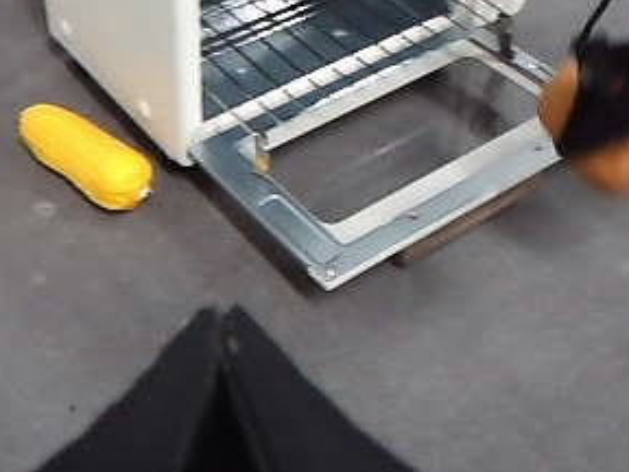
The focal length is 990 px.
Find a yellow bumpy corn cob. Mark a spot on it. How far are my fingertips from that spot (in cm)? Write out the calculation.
Where the fingertips would meet: at (227, 377), depth ≈ 12.3 cm
Yellow bumpy corn cob: at (112, 175), depth ≈ 69.5 cm
Ahead = object depth - fingertip depth = 69.5 - 12.3 = 57.2 cm
Right of the fingertips ≈ -7.6 cm
Down from the fingertips ≈ -0.4 cm
Total distance = √(ahead² + right² + down²) = √(57.2² + (-7.6)² + (-0.4)²) = 57.7 cm
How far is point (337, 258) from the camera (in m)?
0.627
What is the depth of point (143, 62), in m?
0.692
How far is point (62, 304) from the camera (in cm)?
65.7
